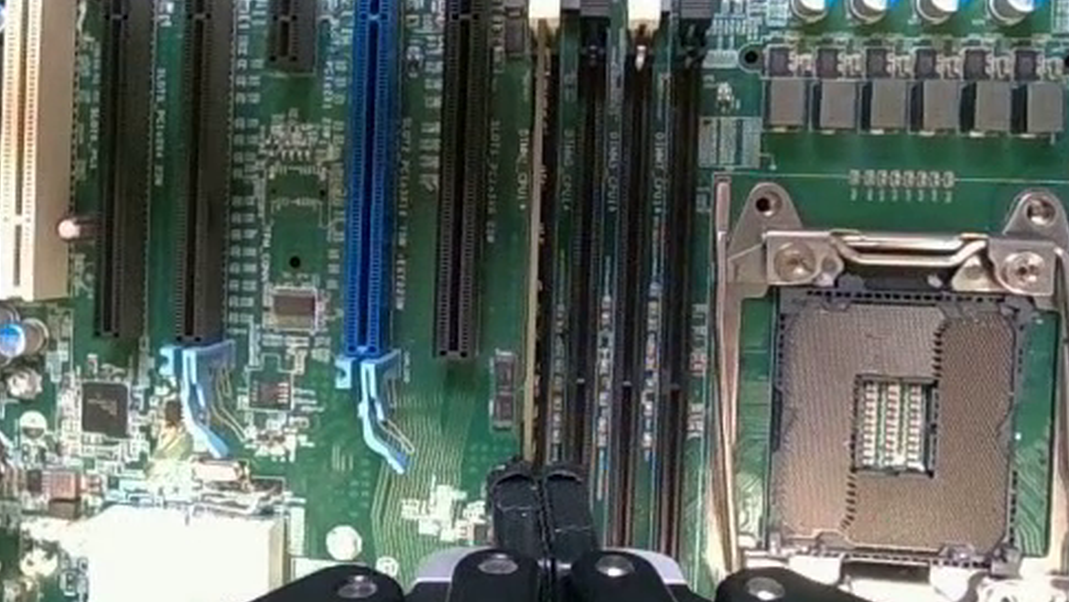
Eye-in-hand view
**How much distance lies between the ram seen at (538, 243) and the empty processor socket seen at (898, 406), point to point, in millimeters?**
85 millimeters

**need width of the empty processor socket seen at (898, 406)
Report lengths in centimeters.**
4.9 centimeters

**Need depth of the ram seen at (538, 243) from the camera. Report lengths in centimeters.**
19.4 centimeters

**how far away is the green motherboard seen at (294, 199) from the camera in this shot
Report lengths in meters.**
0.206 meters

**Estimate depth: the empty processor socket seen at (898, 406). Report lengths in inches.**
7.4 inches

